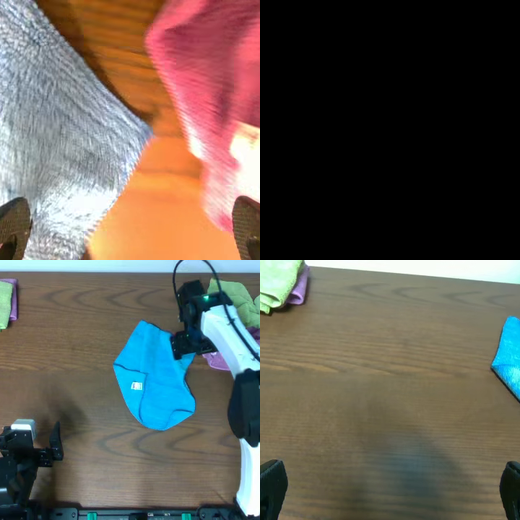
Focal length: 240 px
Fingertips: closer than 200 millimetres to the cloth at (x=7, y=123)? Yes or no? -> yes
